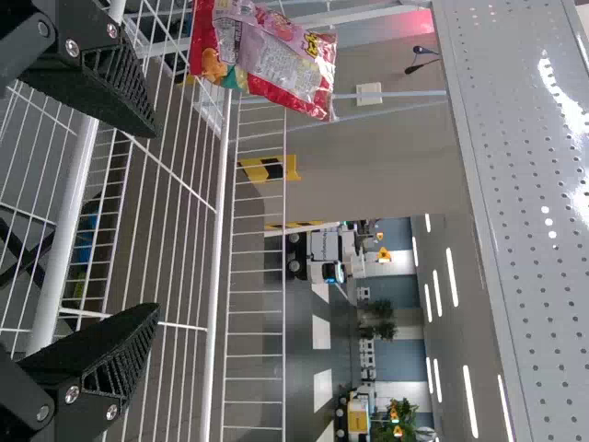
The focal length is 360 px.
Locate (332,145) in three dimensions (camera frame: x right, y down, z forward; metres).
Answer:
(0.157, -0.338, 1.681)

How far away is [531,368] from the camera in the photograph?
387mm

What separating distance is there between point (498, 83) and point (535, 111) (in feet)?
0.21

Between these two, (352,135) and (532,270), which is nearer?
(532,270)

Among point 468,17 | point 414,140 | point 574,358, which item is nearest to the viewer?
point 574,358

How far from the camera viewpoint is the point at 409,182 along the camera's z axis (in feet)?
5.84

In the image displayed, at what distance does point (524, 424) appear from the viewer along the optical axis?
0.37 metres

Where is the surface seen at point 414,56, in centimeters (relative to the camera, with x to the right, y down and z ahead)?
(56.4, -79.1, 175.3)

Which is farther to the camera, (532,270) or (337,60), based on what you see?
(337,60)

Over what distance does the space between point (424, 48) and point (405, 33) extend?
175 mm

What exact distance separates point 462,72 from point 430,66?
1338 millimetres

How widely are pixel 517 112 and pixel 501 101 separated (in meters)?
0.03

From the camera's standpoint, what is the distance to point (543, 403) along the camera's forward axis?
0.37 metres

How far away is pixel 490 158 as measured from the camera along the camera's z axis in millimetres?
475

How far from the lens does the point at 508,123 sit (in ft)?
1.59

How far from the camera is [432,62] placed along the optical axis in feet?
5.58

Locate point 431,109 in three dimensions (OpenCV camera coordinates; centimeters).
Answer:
(59.3, -49.3, 161.7)

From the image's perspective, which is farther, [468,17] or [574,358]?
[468,17]

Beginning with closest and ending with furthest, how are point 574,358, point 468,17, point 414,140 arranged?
point 574,358 < point 468,17 < point 414,140

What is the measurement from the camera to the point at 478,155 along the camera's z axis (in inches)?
18.87

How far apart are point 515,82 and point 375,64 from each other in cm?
141.0

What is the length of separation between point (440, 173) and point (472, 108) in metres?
1.28

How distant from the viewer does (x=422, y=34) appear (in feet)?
5.91
